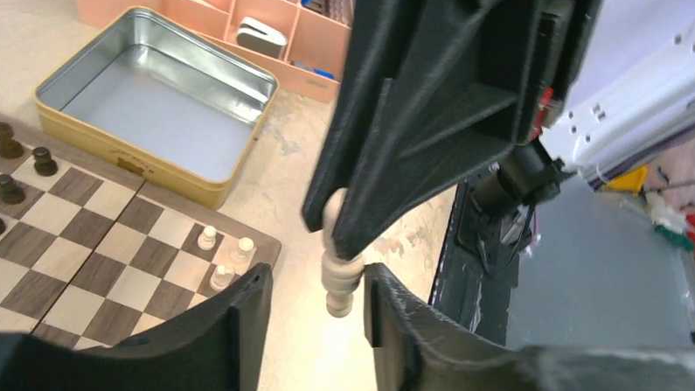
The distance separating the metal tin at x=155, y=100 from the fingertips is 38.2 centimeters.
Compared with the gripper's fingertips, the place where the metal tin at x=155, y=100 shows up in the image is higher.
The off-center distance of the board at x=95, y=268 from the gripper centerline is 19.1 centimeters to the left.
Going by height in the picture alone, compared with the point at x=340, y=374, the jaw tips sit higher.
